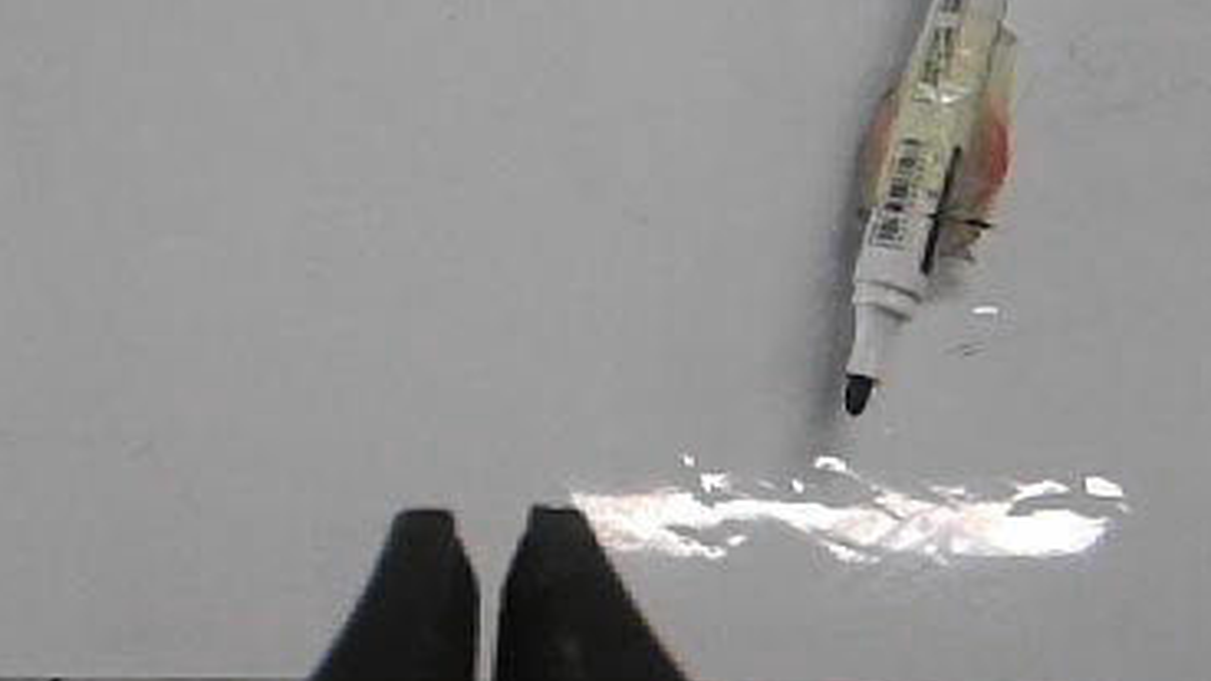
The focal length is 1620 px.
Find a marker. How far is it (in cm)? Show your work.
Position in the image: (946, 83)
Edge pixels: (893, 96), (1001, 125)
Span in the image = sqrt((1001 - 893)^2 + (125 - 96)^2) = 112 px
Actual span ≈ 2.4 cm
Distance = focal length * actual span / span in the image = 1620 * 2.4 / 112 = 34.7 cm
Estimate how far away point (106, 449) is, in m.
0.33
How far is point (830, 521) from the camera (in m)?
0.33
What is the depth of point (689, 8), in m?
0.36
